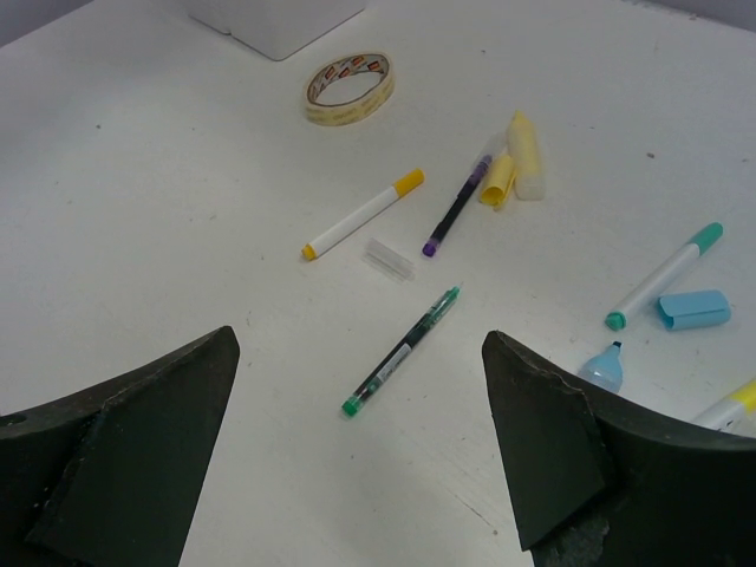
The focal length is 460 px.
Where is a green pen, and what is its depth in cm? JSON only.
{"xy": [402, 351], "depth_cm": 30.4}
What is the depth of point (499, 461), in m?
0.271
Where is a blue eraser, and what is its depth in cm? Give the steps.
Pixel: (693, 308)
Endpoints: (691, 291), (696, 329)
Span in the image = √((696 - 691)² + (329 - 291)²) = 38 px
Real span ≈ 2.5 cm
Depth = focal length × real span / span in the image = 460 × 2.5 / 38 = 30.3 cm
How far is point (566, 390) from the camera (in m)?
0.094
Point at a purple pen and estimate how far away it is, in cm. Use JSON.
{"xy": [455, 210], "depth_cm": 36.5}
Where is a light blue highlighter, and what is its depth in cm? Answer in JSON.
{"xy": [603, 369], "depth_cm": 28.3}
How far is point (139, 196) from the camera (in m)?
0.414
